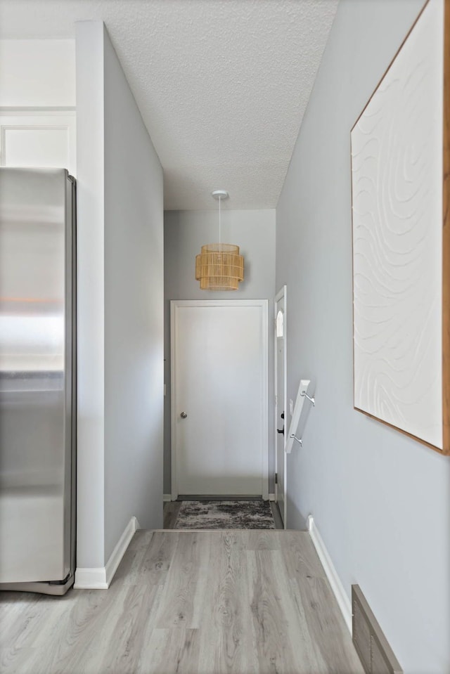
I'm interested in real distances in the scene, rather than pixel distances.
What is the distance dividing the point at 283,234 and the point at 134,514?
2.42m

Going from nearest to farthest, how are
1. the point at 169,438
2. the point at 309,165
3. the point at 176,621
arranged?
the point at 176,621 → the point at 309,165 → the point at 169,438

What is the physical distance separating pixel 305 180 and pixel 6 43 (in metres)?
1.57

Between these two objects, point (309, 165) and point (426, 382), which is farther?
point (309, 165)

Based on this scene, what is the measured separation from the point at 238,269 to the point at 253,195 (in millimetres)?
697

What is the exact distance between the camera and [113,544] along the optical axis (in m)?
1.80

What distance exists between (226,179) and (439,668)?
3299mm

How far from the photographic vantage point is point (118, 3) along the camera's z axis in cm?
163

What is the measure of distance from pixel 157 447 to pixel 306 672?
191 cm

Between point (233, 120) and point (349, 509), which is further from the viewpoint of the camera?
point (233, 120)

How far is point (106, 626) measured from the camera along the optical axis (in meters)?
1.41

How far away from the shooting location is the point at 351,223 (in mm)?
1354

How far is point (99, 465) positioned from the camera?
1.70 meters

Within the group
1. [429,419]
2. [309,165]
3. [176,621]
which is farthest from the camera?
[309,165]

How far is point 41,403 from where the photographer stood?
159 centimetres

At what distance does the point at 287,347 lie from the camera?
3234mm

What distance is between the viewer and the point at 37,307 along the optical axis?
160 centimetres

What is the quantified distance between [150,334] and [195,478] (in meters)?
2.08

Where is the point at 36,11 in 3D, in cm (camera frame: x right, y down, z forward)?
(-75, -130, 169)

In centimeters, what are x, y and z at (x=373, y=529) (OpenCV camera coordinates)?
(42, 54, 119)

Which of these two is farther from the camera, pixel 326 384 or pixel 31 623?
pixel 326 384

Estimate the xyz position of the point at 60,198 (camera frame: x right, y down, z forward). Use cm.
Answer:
(-63, -53, 161)

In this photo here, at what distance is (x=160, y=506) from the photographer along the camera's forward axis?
310 centimetres
